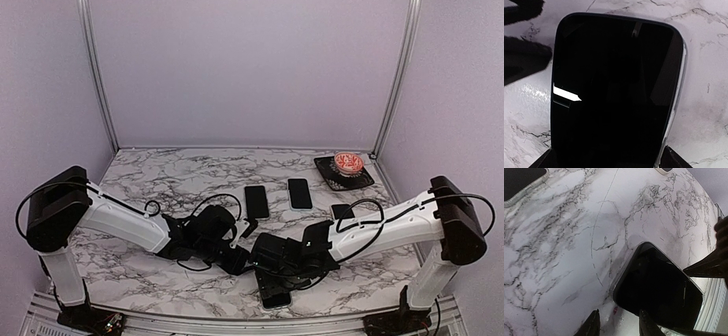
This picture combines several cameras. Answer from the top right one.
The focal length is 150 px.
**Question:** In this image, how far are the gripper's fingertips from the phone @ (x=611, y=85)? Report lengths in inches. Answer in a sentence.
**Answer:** From the end effector fingertips to the phone @ (x=611, y=85) it is 1.9 inches.

